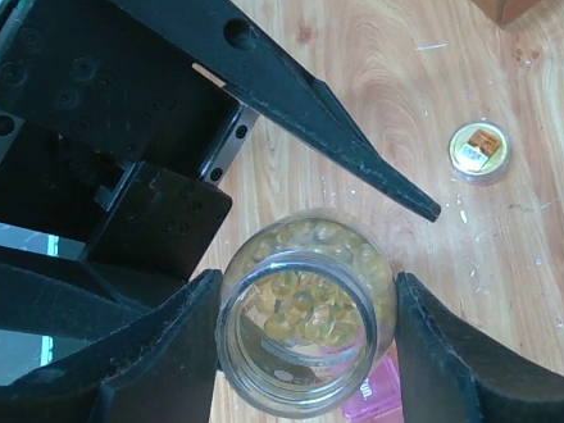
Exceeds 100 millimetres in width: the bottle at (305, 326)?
No
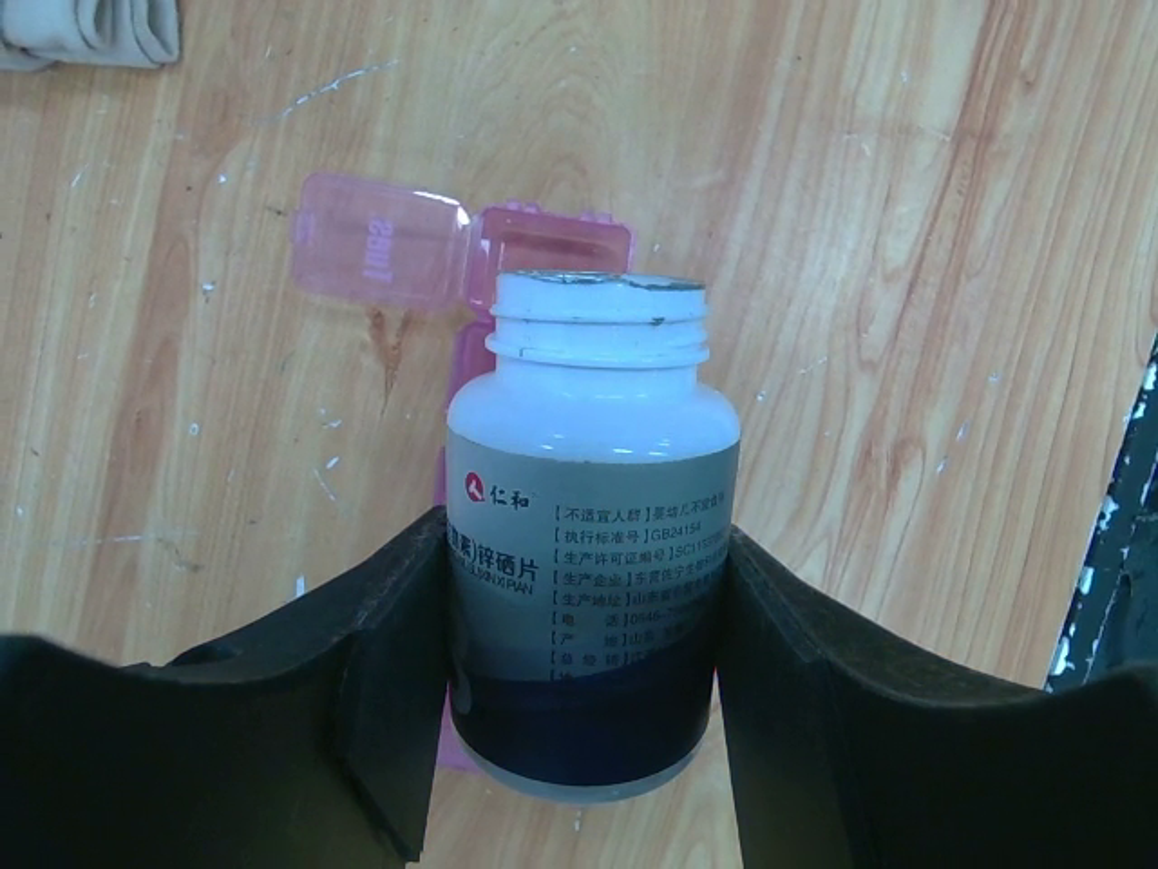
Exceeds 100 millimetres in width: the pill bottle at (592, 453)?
No
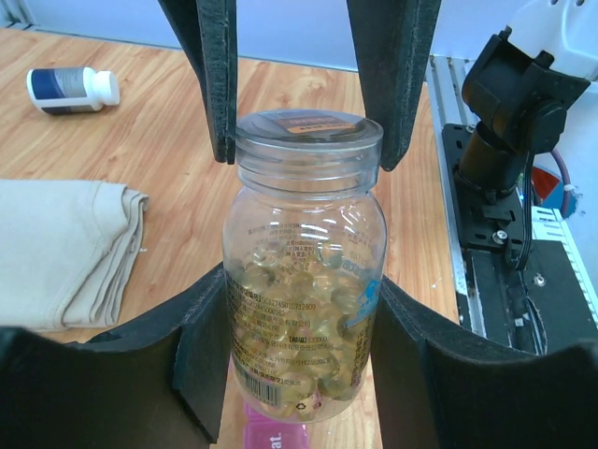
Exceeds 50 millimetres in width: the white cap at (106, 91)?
No
